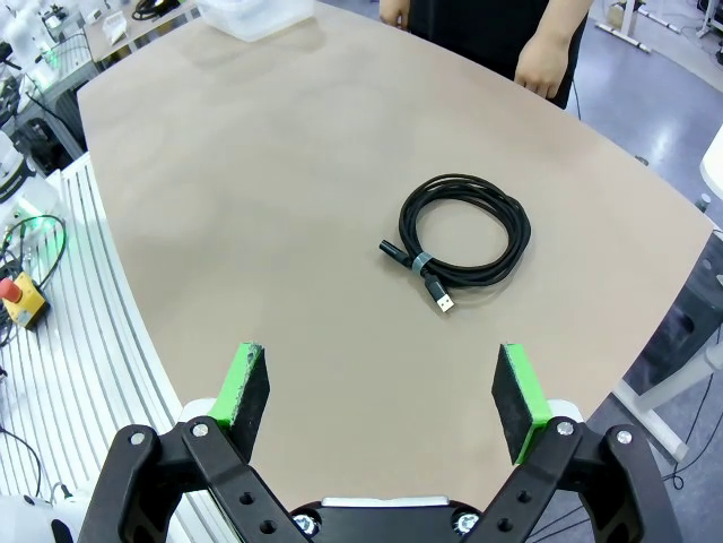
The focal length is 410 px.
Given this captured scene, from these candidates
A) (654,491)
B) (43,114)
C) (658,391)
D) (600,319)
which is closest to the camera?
(654,491)

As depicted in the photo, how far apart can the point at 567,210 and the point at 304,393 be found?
1.098ft

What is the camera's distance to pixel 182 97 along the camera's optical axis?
641mm

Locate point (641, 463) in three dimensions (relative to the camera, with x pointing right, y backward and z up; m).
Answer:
(0.066, -0.074, -0.043)

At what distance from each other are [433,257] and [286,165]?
0.779ft

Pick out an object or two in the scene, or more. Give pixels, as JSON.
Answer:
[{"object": "cable", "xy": [463, 236]}]

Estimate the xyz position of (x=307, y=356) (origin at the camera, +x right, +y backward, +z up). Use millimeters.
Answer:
(-50, -362, -68)

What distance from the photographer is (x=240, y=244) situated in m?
0.439

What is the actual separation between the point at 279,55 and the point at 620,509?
784 millimetres

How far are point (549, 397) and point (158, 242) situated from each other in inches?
18.13

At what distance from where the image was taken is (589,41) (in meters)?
2.177

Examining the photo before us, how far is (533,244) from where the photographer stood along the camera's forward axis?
39.3cm

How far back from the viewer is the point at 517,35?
617 millimetres

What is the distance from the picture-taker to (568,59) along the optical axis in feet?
2.104

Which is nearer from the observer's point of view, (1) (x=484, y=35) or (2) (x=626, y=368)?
(2) (x=626, y=368)

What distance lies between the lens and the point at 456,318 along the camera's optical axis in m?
0.364

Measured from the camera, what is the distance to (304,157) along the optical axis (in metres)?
0.499

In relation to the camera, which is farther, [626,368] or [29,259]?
[29,259]
